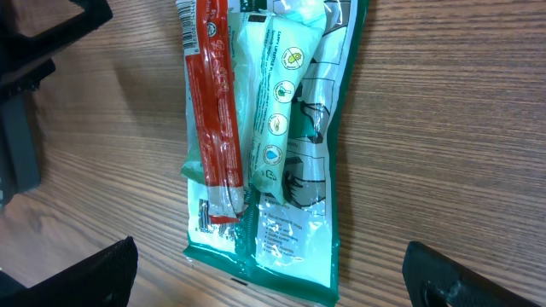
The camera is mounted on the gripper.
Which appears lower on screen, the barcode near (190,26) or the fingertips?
The fingertips.

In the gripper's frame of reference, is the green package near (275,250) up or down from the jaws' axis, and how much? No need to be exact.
8 cm down.

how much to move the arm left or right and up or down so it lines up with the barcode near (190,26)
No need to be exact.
5 cm to the left and 7 cm up.

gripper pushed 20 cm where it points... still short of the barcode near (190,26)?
No.

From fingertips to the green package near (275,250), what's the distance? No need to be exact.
~12 cm.

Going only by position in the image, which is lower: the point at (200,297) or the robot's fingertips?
The point at (200,297).

